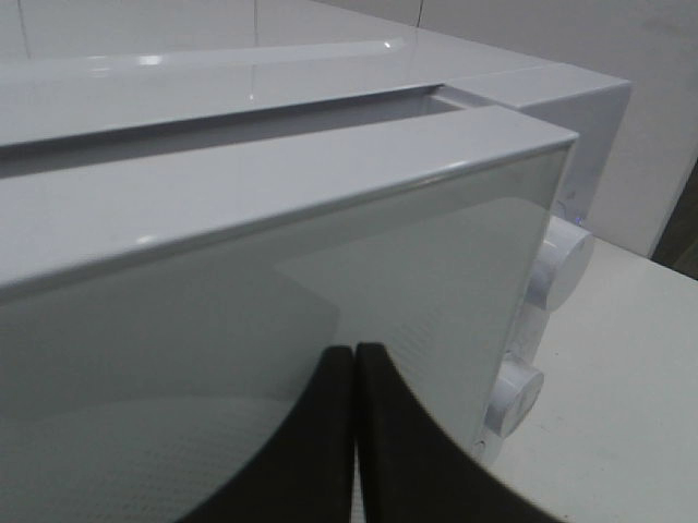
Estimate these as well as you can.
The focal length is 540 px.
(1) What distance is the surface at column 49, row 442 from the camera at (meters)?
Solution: Maybe 0.08 m.
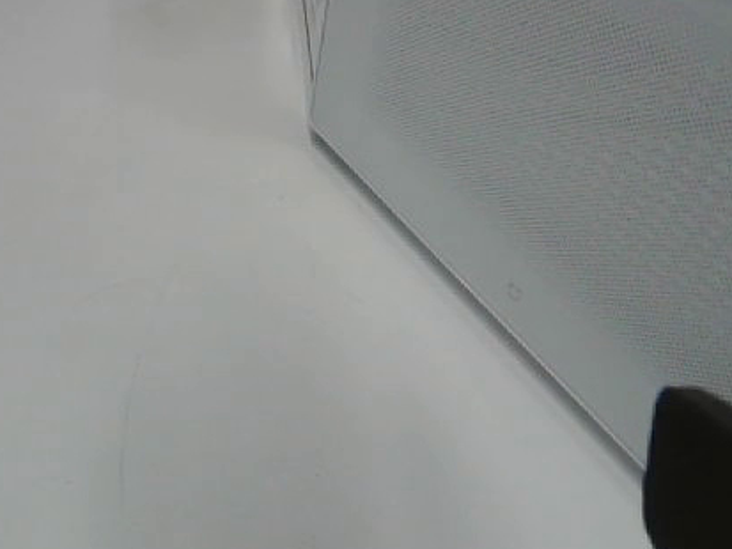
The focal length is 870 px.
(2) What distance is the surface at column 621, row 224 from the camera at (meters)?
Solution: Maybe 0.37 m.
